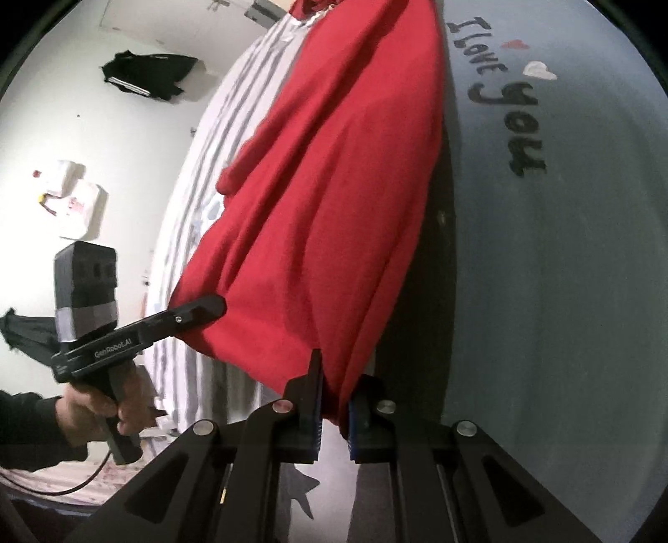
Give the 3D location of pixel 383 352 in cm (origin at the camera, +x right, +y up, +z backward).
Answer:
(2.7, -3.5, -13.8)

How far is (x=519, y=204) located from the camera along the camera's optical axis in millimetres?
99

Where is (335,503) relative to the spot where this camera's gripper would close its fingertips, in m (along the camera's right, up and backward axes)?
(0.000, -0.117, -0.007)

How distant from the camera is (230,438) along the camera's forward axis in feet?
0.21

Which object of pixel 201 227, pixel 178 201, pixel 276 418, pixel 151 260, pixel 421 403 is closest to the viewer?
pixel 276 418

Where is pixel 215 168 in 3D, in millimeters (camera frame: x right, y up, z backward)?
(-231, 233, -423)

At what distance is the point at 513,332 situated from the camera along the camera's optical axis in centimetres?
9.6

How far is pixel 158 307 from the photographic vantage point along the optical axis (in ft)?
1.82

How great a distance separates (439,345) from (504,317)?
36mm

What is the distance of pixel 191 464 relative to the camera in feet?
0.16

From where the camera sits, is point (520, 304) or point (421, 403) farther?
point (421, 403)

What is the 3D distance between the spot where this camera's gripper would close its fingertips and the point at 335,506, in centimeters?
11.9

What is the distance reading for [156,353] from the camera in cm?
49.8

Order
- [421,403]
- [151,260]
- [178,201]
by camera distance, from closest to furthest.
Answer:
1. [421,403]
2. [178,201]
3. [151,260]

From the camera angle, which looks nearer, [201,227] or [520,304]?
[520,304]

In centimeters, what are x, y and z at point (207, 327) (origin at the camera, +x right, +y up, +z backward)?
(-10.8, -3.2, -19.8)

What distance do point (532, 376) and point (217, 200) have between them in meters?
0.42

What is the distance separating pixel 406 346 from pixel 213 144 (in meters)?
0.63

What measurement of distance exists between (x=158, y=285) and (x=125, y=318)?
1.40 m

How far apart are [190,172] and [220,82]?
233.1 cm

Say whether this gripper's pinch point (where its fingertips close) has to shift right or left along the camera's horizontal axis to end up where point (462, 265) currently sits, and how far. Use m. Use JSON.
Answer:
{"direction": "right", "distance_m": 0.062}

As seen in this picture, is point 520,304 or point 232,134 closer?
point 520,304

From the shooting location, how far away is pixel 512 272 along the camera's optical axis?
0.327 ft

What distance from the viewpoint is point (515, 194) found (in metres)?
0.10

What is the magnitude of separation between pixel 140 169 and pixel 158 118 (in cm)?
53.2

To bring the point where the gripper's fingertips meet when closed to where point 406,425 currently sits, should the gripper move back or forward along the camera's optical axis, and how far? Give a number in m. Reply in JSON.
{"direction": "back", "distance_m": 0.060}

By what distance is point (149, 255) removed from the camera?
5.308 feet
